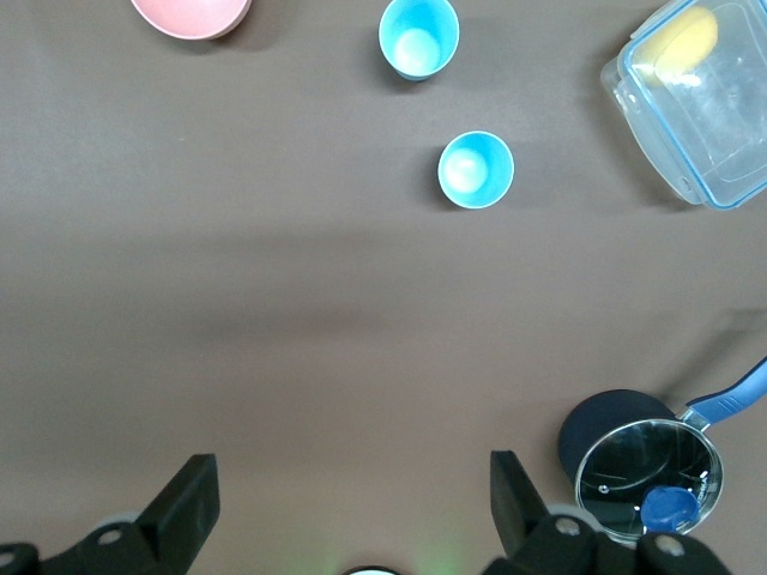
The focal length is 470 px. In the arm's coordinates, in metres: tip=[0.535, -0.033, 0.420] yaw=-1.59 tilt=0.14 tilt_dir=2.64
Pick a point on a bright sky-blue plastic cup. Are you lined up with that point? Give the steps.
Bright sky-blue plastic cup: pixel (475, 170)
Spot straight below the gripper: (395, 257)
Offset right in the image ≈ 0.093 m
Offset up in the image ≈ 0.104 m
Image right, in the arm's axes = (cos(yaw), sin(yaw)) = (cos(-1.59), sin(-1.59)) = (-0.019, -1.000)
Image up, in the arm's axes = (-sin(yaw), cos(yaw)) = (1.000, -0.019)
Move = offset right × image right + offset up × image up = 0.093 × (-0.019, -1.000) + 0.104 × (1.000, -0.019) = (0.102, -0.095) m
Goal = tip + move = (0.535, -0.033) + (0.102, -0.095) = (0.637, -0.128) m
Distance to move = √(0.102² + (-0.095)²) = 0.139 m
Lined up (within 0.02 m)? 0.139 ≥ 0.02, so no
